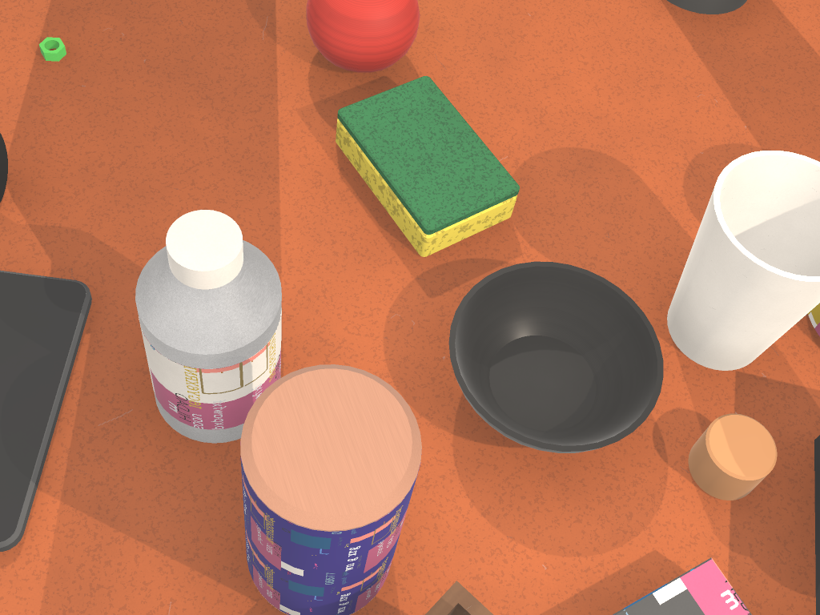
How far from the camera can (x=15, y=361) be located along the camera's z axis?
507mm

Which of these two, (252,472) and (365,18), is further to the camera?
(365,18)

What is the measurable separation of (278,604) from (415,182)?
0.23m

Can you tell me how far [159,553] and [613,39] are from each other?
433mm

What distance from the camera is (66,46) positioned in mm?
630

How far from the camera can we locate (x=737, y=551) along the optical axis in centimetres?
50.5

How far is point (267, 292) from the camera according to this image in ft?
1.45

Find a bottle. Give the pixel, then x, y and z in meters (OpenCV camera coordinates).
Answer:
(210,326), at (-0.081, 0.008, 0.428)

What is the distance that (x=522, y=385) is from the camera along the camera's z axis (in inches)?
21.11

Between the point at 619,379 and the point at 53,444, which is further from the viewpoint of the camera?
the point at 619,379

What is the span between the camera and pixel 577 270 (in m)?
0.54

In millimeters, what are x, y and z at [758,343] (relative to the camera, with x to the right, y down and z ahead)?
(175, 18, 529)

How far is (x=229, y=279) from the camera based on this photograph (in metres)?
0.42

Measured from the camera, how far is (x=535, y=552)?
0.49 metres

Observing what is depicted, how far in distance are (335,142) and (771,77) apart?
0.29 metres

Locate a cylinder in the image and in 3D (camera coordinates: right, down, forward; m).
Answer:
[732, 456], at (0.154, 0.071, 0.501)

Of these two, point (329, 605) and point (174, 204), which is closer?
point (329, 605)

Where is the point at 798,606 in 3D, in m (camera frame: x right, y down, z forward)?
(0.183, 0.141, 0.494)

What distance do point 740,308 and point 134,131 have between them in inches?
13.61
